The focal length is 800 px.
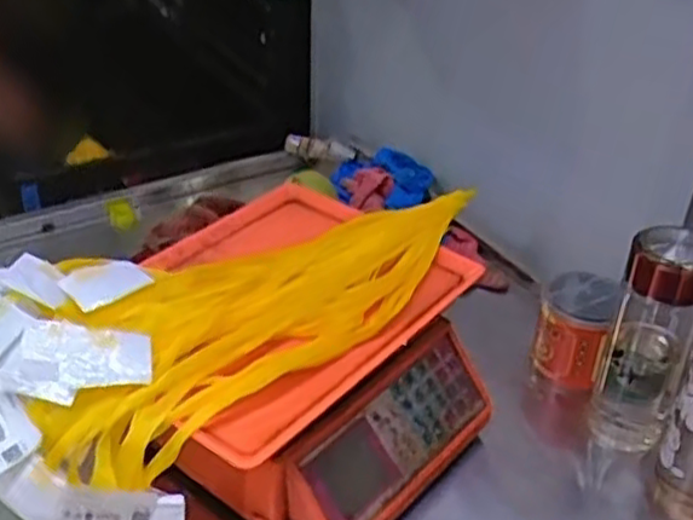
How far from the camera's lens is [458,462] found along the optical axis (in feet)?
2.220

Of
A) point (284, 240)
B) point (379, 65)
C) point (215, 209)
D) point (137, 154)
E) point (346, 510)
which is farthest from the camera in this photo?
point (137, 154)

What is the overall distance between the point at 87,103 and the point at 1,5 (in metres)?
0.224

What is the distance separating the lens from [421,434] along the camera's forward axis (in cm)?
65.6

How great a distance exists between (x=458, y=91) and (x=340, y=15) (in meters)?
0.282

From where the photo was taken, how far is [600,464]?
2.351ft

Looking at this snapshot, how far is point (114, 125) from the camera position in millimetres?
1556

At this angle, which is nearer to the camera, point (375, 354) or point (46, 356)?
point (46, 356)

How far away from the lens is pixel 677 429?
0.600 metres

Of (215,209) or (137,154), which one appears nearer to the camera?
(215,209)

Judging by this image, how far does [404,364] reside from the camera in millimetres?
672

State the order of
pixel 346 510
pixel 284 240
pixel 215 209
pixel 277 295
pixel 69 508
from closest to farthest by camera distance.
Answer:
1. pixel 69 508
2. pixel 346 510
3. pixel 277 295
4. pixel 284 240
5. pixel 215 209

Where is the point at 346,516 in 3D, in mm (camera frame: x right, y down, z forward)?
(0, 190, 588)

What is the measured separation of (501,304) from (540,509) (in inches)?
10.28

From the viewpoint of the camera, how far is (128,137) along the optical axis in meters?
1.550

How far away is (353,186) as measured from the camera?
3.514ft

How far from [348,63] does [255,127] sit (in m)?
0.195

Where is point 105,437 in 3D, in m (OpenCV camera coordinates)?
(-0.163, 0.120, 0.548)

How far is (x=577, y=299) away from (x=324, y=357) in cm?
28.8

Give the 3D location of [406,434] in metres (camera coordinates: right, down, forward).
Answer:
(0.049, 0.142, 0.646)

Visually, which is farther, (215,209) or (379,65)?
(379,65)

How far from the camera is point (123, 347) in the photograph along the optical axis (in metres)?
0.574

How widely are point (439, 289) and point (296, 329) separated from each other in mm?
142
